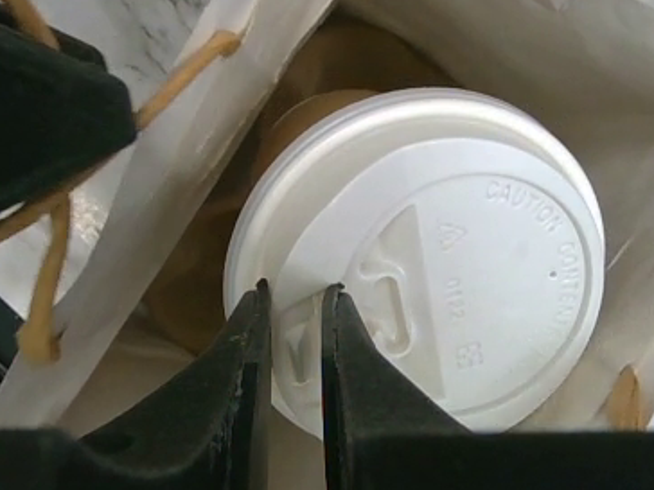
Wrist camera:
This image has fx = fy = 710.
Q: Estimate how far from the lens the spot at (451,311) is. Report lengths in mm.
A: roughly 156 millimetres
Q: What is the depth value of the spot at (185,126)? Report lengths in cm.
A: roughly 14.2 centimetres
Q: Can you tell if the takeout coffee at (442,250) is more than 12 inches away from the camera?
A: no
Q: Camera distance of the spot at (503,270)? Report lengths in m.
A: roughly 0.154 metres
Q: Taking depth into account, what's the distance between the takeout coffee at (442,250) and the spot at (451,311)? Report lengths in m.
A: roughly 0.015 metres
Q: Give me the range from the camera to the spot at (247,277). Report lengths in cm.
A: roughly 14.9 centimetres
